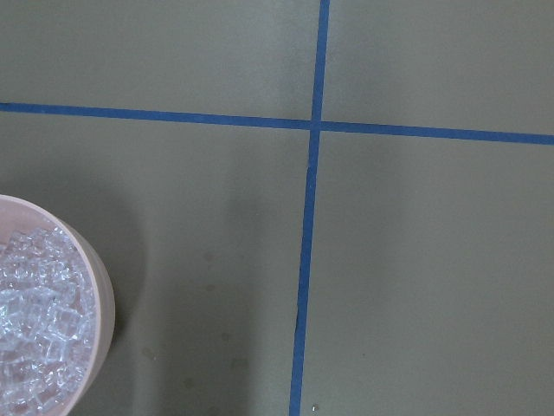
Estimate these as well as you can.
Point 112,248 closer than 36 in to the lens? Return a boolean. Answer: True
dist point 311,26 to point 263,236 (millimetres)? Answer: Approximately 230 mm
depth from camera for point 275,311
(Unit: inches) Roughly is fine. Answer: Approximately 15 in
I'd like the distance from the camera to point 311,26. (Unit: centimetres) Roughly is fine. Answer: Approximately 43 cm
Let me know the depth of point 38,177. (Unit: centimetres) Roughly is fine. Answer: Approximately 42 cm
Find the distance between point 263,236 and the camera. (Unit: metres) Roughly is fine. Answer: Approximately 0.40 m
